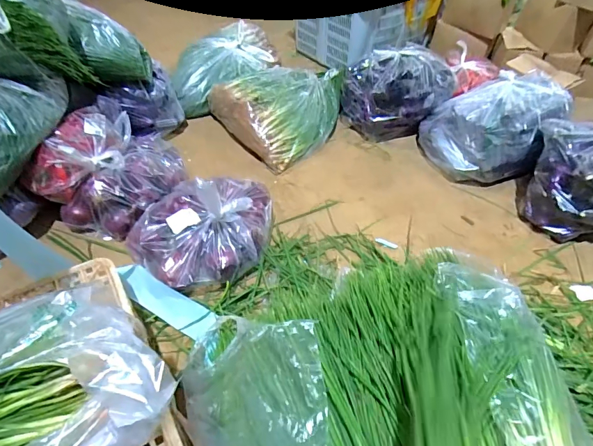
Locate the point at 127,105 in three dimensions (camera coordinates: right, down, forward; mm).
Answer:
(-519, -361, 1202)

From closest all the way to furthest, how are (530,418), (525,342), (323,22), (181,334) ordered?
(530,418), (525,342), (181,334), (323,22)

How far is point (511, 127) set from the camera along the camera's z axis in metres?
1.157

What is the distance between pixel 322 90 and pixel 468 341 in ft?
3.460

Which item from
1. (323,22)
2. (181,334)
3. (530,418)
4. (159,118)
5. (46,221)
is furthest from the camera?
(323,22)

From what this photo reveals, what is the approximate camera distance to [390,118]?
1364 mm

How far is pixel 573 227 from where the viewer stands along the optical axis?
42.38 inches

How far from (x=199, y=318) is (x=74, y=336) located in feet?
1.750

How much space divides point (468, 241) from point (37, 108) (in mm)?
1167

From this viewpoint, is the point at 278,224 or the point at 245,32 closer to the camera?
the point at 278,224

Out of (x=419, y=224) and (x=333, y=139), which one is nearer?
(x=419, y=224)

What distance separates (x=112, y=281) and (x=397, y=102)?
1043 millimetres

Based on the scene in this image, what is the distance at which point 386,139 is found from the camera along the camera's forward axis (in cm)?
142.0

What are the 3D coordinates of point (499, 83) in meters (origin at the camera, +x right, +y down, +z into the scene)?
(0.662, -0.453, 1.276)

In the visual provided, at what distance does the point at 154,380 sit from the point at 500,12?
1895mm

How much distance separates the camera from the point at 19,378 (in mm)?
474

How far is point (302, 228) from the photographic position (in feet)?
3.676

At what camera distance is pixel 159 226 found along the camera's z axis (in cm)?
95.0

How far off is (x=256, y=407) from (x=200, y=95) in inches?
45.09

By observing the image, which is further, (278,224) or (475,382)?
(278,224)

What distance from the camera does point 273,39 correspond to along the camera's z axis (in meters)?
2.082

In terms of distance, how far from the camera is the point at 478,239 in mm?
1129

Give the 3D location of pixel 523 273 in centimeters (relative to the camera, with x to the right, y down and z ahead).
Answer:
(60.5, 13.5, 104.5)
